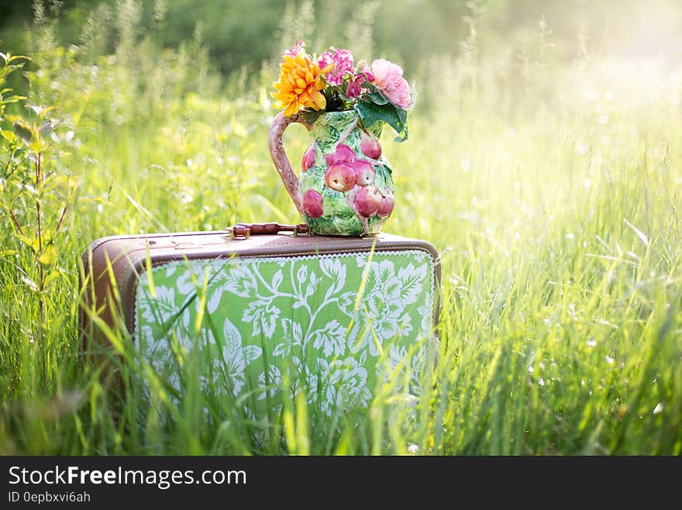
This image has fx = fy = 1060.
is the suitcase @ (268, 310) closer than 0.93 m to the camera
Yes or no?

no

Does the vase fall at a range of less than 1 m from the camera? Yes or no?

no

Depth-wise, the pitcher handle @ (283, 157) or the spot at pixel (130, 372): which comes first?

spot at pixel (130, 372)

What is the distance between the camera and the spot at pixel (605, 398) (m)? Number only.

1.51

